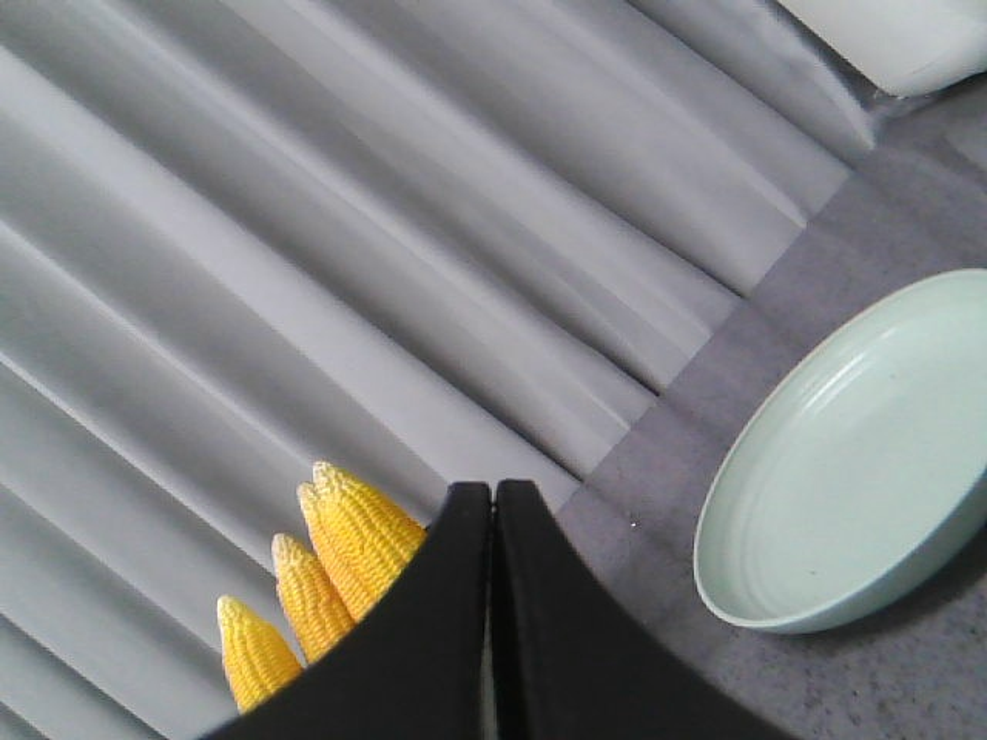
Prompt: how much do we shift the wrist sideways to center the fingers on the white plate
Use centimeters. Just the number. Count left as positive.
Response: -17.0

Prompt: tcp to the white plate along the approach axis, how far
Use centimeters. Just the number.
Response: 21.2

